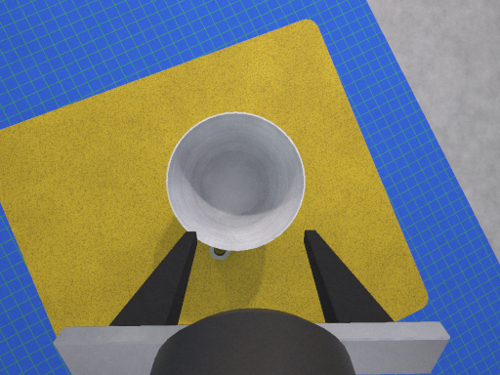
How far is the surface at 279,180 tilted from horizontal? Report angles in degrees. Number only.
77
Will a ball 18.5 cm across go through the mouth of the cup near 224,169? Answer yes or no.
No.
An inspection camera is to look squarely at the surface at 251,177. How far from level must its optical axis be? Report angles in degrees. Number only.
90
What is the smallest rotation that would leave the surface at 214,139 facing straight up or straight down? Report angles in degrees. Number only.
78
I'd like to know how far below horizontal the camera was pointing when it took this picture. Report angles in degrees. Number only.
85
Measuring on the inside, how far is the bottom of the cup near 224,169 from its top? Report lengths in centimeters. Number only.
8.6
